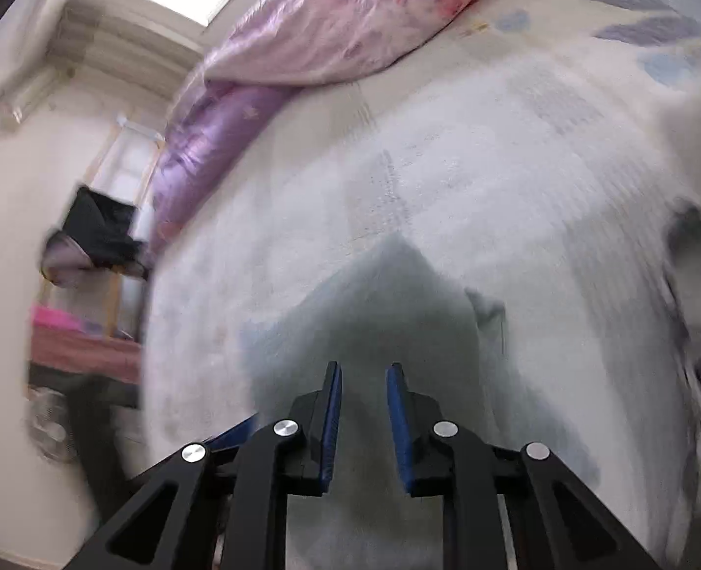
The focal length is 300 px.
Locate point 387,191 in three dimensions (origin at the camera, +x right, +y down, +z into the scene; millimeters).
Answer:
(46, -120, 374)

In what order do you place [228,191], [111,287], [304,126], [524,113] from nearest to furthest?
[524,113], [304,126], [228,191], [111,287]

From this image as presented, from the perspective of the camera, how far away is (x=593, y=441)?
157 millimetres

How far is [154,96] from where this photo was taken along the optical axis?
224.9 centimetres

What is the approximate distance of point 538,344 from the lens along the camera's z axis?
215 mm

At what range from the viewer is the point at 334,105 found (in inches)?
20.71

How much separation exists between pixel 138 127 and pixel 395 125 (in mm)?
3043

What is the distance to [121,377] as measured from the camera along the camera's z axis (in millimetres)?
1139

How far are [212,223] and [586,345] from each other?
85.4 cm

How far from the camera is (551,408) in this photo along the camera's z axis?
0.192 meters

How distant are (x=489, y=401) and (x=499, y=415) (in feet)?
0.053

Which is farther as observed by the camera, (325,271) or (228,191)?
(228,191)

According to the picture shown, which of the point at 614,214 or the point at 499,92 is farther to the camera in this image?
the point at 499,92

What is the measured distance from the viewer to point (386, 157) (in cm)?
39.3

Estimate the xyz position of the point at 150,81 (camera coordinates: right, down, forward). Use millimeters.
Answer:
(-2077, -2118, 2085)

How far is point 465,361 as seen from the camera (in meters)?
0.247

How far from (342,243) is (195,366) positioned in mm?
497

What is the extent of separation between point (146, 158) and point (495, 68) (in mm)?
3004

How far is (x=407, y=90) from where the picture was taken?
402 millimetres

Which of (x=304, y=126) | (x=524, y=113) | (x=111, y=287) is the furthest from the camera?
(x=111, y=287)

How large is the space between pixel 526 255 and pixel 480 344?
0.092 meters

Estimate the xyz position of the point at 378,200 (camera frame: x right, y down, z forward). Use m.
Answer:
(0.036, -0.109, 0.380)

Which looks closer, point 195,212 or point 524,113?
point 524,113
